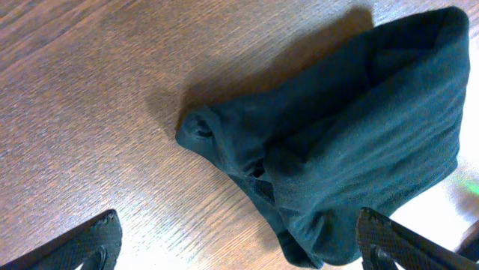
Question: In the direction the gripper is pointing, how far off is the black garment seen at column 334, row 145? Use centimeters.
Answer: 5.5 cm

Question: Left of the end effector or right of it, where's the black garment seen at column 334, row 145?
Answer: Right

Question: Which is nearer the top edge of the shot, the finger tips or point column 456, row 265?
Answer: The finger tips

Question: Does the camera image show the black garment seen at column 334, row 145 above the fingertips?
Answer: Yes

